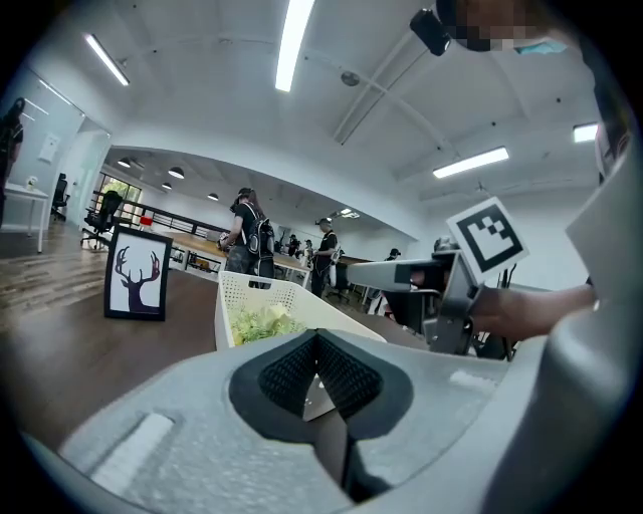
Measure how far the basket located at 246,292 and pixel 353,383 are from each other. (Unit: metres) 0.42 meters
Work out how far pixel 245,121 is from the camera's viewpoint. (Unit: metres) 2.18 meters
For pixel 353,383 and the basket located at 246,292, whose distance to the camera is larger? the basket located at 246,292
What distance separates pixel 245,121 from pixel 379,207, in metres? 3.21 meters
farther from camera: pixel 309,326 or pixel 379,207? pixel 379,207
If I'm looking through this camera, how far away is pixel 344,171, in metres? 2.81 meters
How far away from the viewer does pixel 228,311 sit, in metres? 0.38 meters
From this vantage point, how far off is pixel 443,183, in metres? 2.57 meters
